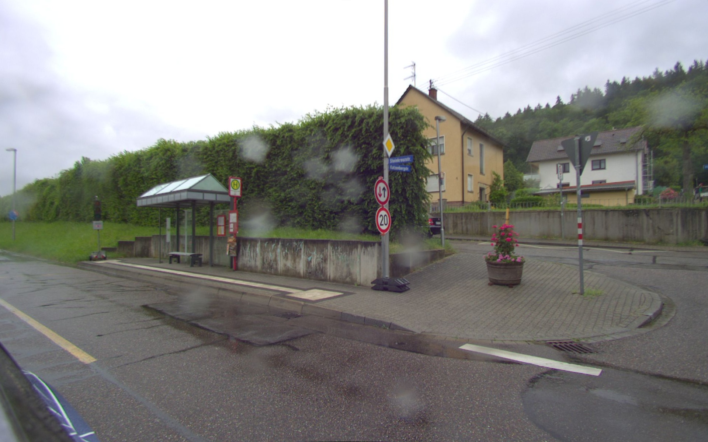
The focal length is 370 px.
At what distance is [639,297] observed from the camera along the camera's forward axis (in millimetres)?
6216

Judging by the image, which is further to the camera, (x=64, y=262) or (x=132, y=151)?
(x=132, y=151)

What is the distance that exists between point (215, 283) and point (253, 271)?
78.1 inches

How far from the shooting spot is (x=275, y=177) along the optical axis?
14380mm

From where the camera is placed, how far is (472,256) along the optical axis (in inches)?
429

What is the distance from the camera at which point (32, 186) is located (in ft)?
123

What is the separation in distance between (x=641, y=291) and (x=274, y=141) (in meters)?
11.7

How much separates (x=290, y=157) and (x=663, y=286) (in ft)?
35.9

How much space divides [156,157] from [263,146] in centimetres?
843

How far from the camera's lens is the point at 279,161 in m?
13.8

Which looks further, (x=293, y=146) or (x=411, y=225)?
(x=293, y=146)

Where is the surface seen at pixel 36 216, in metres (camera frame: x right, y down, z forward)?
(-32.19, -0.30, 37.95)

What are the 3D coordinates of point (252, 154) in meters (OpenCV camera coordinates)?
(-3.80, -2.51, 14.54)

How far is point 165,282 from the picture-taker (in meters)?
10.8

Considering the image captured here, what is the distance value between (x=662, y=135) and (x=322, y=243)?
20.6 meters

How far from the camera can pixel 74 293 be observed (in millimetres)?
8863

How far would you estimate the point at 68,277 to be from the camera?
40.1 feet

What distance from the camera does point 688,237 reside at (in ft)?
43.6

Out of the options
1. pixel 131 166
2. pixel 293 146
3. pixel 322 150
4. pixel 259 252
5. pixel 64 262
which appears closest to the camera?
pixel 259 252

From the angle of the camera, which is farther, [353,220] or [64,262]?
[64,262]

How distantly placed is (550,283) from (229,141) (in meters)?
12.7

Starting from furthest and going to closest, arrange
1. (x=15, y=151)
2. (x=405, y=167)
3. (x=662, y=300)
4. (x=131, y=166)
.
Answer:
(x=15, y=151) → (x=131, y=166) → (x=405, y=167) → (x=662, y=300)

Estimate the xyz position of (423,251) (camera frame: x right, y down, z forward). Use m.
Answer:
(2.01, 0.83, 9.90)
